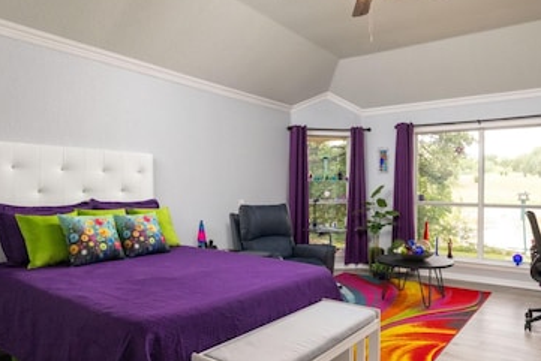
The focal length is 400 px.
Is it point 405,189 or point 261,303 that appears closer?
point 261,303

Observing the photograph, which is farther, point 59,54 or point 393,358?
point 59,54

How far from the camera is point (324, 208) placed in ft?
18.8

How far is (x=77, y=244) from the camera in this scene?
9.19ft

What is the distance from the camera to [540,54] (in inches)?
157

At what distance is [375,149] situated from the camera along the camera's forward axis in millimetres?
5578

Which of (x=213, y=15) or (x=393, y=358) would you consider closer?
(x=393, y=358)

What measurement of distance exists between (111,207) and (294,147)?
8.79ft

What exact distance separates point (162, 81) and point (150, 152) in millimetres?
708

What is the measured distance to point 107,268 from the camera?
8.67 ft

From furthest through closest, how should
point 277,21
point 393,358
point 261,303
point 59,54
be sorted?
point 277,21
point 59,54
point 393,358
point 261,303

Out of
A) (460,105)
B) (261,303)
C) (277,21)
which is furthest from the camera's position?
(460,105)

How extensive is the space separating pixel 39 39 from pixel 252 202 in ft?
8.88

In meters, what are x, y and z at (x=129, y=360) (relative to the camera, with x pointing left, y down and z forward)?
(0.54, 0.70, 1.58)

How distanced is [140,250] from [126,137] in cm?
122

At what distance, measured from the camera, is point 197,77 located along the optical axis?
439 centimetres

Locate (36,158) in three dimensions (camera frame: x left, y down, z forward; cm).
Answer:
(172, -15, 322)

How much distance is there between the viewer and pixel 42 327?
2098 mm

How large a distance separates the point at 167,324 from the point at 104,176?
2262 mm

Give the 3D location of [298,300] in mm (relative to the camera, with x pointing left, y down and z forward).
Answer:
(-173, 695, 2282)

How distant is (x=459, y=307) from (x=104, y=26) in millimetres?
3995

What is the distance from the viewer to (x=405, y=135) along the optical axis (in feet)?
17.1

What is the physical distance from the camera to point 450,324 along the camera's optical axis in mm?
3257
